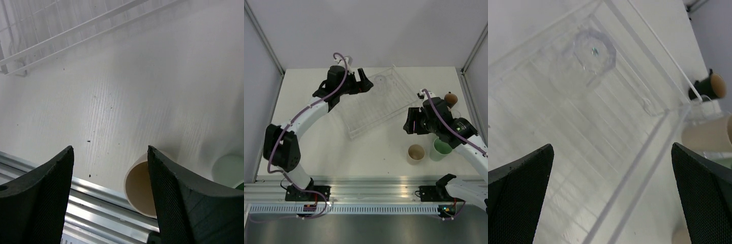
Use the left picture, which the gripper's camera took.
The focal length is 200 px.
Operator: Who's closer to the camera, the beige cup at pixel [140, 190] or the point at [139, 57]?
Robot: I'd say the beige cup at pixel [140, 190].
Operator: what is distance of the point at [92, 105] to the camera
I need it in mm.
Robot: Somewhere near 374mm.
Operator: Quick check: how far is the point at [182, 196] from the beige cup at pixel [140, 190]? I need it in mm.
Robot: Roughly 224mm.
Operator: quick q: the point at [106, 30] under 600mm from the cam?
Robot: Yes.
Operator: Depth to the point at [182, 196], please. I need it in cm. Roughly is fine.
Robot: I'd say 8cm.
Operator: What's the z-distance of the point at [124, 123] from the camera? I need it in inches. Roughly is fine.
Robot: I'd say 14in.
